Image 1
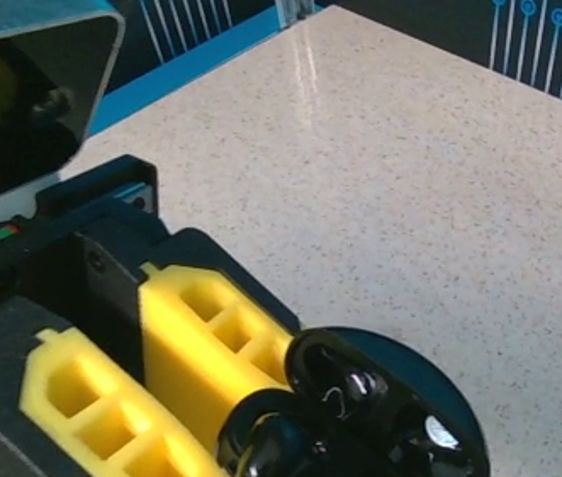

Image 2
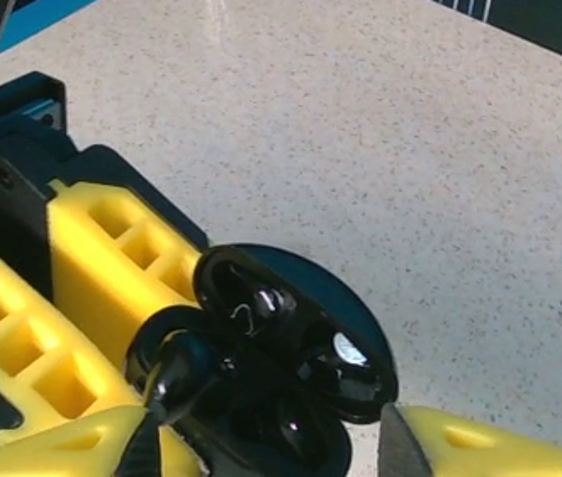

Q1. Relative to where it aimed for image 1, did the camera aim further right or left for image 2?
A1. right

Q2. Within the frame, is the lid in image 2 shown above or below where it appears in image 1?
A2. above

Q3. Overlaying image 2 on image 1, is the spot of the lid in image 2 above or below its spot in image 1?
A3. above

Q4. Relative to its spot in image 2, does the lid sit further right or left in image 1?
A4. right

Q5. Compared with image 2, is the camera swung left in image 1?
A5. yes

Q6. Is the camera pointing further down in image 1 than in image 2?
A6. no

